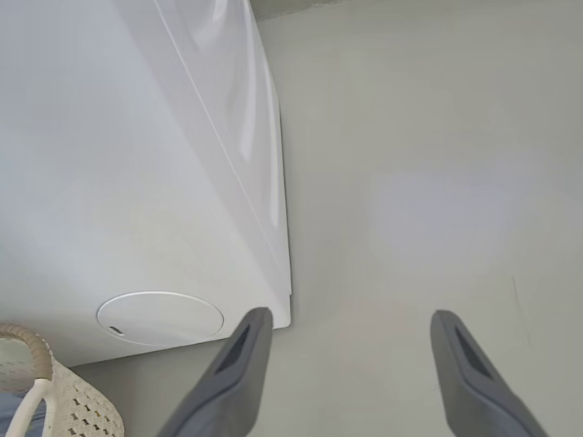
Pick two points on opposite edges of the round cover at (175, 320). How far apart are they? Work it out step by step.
Real size ~ 10.3 cm
Opposite edges: (97, 320), (223, 320)
Size in pixels = 223 - 97 = 126 px
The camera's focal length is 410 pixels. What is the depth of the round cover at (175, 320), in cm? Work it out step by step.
Distance = focal length * real size / size in pixels = 410 * 10.3 / 126 = 33.5 cm
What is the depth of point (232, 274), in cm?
30.4
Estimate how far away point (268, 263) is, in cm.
33.2
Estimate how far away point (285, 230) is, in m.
0.44
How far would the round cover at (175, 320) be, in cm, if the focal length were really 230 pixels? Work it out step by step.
Distance = focal length * real size / size in pixels = 230 * 10.3 / 126 = 18.8 cm
